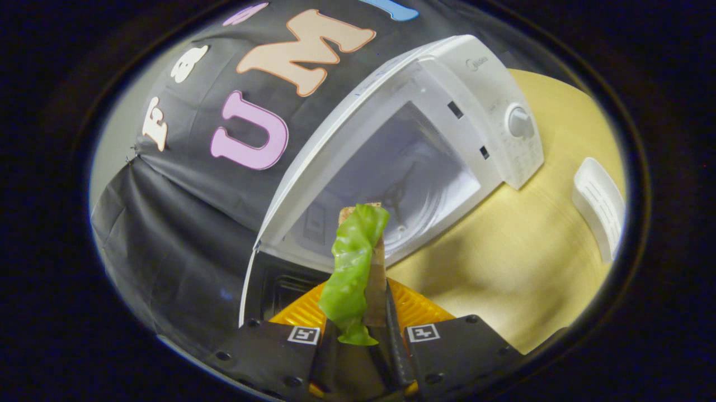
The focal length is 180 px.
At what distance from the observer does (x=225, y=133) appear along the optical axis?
0.446 m

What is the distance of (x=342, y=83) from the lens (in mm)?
414

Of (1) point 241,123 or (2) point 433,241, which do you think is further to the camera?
(1) point 241,123

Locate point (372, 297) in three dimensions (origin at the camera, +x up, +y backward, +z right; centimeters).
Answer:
(-7.1, -10.7, 0.9)

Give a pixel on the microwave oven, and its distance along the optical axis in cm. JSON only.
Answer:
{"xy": [441, 128], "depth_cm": 16.5}

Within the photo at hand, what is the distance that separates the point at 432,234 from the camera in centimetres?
28.1

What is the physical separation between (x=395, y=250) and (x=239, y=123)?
63.2cm

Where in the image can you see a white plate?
(601, 206)

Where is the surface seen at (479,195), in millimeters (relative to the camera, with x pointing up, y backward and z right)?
(18, -234, 190)

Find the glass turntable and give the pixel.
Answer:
(414,206)

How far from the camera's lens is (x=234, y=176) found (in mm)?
570

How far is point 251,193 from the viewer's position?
2.082 feet

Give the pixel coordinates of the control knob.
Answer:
(519, 121)

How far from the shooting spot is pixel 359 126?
0.150 m

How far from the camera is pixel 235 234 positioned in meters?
0.655

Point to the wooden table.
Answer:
[514,268]

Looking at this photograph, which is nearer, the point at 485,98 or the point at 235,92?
the point at 485,98

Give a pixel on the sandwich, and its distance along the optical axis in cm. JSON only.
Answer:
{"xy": [358, 268], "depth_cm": 10.1}

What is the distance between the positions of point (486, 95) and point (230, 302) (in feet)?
2.951

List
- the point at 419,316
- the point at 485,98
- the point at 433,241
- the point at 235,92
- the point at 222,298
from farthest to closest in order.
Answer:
the point at 222,298 → the point at 235,92 → the point at 433,241 → the point at 485,98 → the point at 419,316

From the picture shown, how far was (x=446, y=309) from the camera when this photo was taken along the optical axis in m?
0.208

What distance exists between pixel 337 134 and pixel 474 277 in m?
0.279

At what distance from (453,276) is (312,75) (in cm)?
65.0
